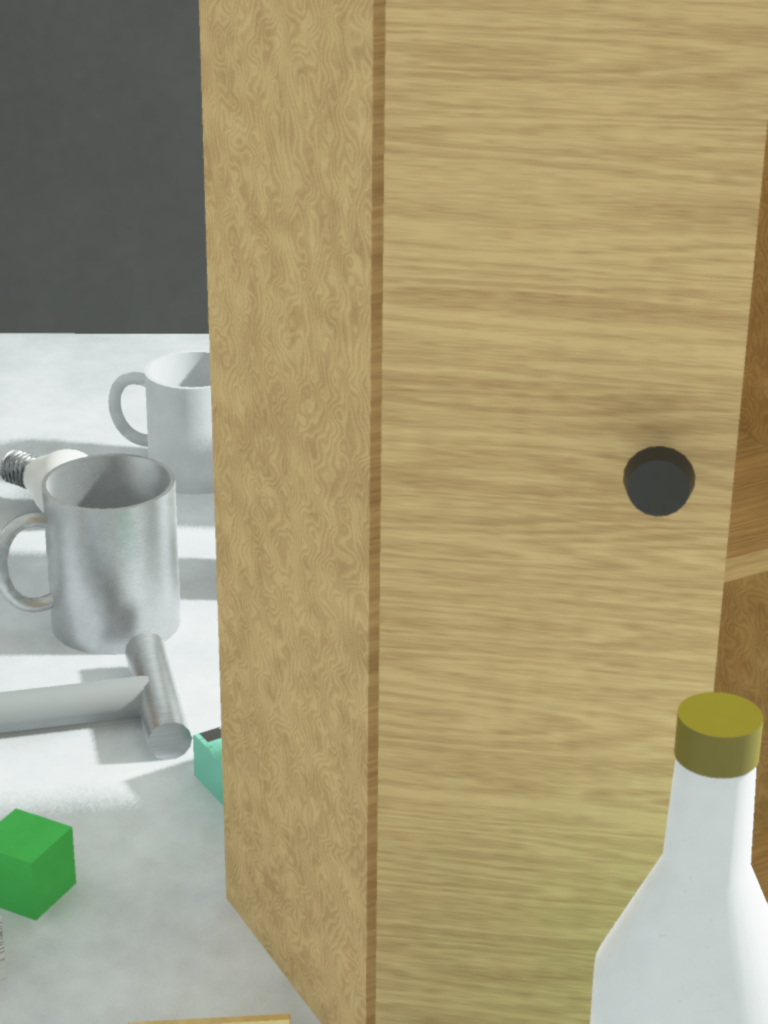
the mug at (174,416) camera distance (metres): 1.54
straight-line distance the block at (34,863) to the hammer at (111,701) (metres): 0.19
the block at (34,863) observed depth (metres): 1.08
